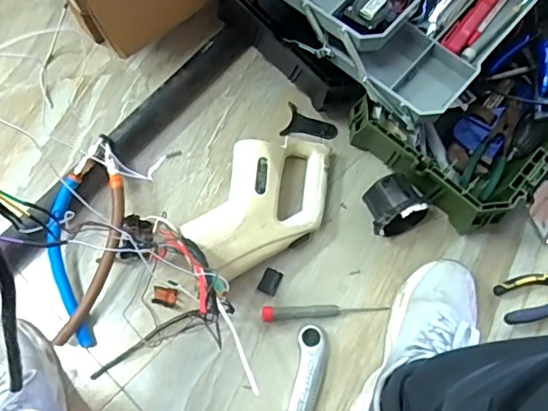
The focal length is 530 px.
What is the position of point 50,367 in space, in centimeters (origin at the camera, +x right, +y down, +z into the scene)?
(-28.1, 20.4, 66.4)

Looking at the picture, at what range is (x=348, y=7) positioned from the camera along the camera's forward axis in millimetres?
641

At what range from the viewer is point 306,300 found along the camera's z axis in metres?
0.73

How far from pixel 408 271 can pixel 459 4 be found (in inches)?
14.33

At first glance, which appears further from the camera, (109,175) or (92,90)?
(92,90)

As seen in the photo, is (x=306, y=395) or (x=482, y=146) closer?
(x=306, y=395)

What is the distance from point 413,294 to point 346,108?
27.0cm

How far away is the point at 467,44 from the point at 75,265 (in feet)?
1.96

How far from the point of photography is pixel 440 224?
2.537 feet

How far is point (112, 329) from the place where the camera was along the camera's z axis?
71.0 cm

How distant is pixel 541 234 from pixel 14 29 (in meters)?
0.84

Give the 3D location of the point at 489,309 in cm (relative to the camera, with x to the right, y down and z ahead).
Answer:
(29.4, 14.2, 73.9)

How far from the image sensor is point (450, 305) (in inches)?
26.70

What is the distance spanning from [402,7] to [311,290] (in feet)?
1.23

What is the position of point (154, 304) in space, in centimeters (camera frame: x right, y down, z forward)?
(-15.9, 13.2, 70.8)

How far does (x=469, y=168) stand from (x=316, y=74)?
0.25m

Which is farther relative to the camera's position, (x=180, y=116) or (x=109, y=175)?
(x=180, y=116)

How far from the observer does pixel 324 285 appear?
2.407 feet

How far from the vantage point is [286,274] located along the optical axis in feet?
2.41

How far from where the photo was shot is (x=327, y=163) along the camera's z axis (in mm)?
755

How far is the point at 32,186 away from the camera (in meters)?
0.76
